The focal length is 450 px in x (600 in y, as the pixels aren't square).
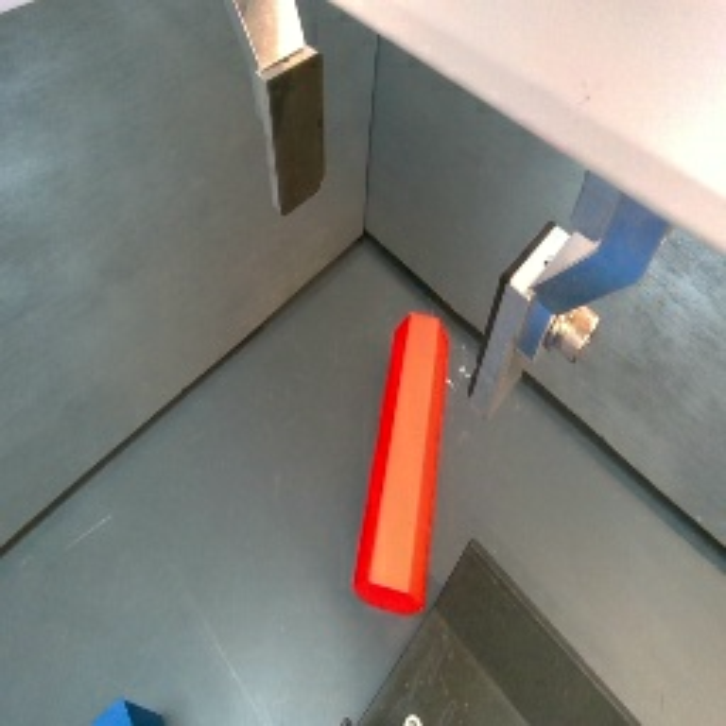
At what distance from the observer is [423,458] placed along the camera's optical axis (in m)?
0.275

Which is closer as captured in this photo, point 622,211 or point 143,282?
point 622,211

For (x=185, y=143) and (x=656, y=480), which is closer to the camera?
(x=656, y=480)

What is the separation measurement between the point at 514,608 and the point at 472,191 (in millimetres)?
237

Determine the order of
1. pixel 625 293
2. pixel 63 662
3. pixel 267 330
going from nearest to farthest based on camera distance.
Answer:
1. pixel 63 662
2. pixel 625 293
3. pixel 267 330

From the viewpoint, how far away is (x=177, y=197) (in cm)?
32.3

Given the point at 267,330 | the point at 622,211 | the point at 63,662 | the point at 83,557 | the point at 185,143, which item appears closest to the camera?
the point at 622,211

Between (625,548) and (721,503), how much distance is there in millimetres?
61

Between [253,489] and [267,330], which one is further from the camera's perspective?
[267,330]

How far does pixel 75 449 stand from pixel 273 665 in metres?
0.171

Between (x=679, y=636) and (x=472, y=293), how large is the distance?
213 millimetres

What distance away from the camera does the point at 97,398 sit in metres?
0.302

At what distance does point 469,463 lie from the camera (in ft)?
1.024

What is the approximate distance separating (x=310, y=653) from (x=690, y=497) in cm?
25.1

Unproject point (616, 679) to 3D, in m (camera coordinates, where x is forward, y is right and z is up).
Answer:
(0.250, 0.149, -0.134)

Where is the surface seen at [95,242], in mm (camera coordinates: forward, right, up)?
(297, -175, 63)

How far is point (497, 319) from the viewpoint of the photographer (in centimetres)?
11.9

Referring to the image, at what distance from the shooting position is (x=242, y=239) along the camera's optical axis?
1.147ft

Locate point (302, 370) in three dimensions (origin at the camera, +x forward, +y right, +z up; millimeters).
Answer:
(348, -41, -2)

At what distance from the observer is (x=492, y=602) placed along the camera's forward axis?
0.796 ft

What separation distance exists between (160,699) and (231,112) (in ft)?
0.991

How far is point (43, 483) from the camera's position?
0.944 feet

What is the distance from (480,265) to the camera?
35.3cm
